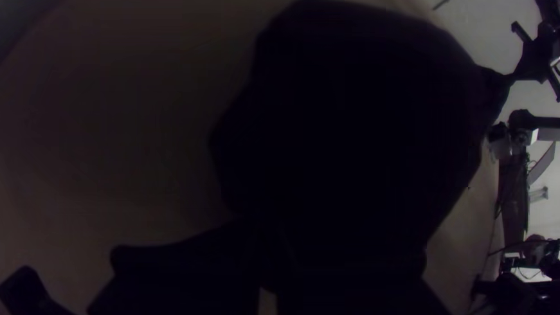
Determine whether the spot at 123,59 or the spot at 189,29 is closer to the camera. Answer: spot at 123,59
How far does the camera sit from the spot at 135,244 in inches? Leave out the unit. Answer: 4
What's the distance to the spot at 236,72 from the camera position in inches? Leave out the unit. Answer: 6
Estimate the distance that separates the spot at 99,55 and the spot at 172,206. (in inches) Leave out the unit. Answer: 5
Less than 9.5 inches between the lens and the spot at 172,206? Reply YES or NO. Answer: YES
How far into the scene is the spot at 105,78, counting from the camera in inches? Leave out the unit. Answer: 5
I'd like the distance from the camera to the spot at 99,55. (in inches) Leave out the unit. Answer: 5
